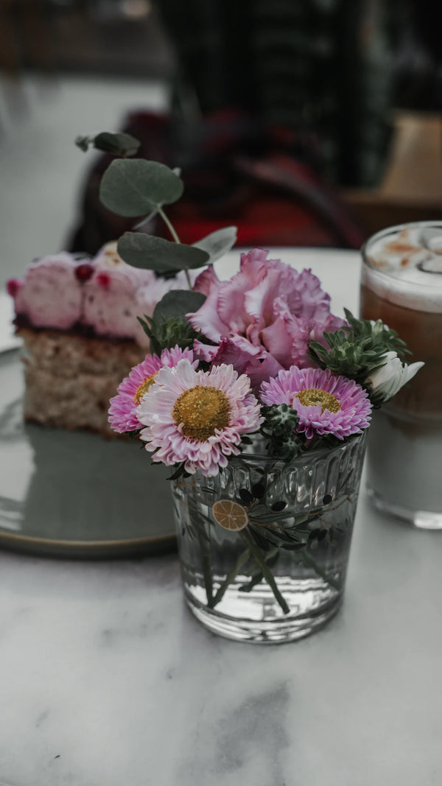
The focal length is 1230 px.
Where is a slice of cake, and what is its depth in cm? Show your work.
Pixel: (81, 334)
Edge pixels: (53, 425), (111, 243)
Span in the image = sqrt((111 - 53)^2 + (425 - 243)^2) = 191 px
True span ≈ 9.9 cm
Depth = focal length * true span / span in the image = 1230 * 9.9 / 191 = 63.8 cm
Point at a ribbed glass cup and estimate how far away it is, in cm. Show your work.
Pixel: (270, 544)
Edge pixels: (208, 627), (363, 434)
Span in the image = sqrt((363 - 208)^2 + (627 - 434)^2) = 248 px
True span ≈ 9.8 cm
Depth = focal length * true span / span in the image = 1230 * 9.8 / 248 = 48.6 cm
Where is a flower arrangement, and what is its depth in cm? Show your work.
Pixel: (246, 395)
Edge pixels: (120, 135), (328, 599)
Span in the image = sqrt((328 - 120)^2 + (599 - 135)^2) = 508 px
True span ≈ 19.3 cm
Depth = focal length * true span / span in the image = 1230 * 19.3 / 508 = 46.7 cm
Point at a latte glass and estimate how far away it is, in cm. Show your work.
Pixel: (421, 398)
Edge pixels: (407, 224), (412, 524)
Span in the image = sqrt((412 - 407)^2 + (524 - 224)^2) = 300 px
True span ≈ 13.1 cm
Depth = focal length * true span / span in the image = 1230 * 13.1 / 300 = 53.7 cm
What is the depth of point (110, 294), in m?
0.616
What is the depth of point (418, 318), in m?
0.514
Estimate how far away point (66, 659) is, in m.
0.496
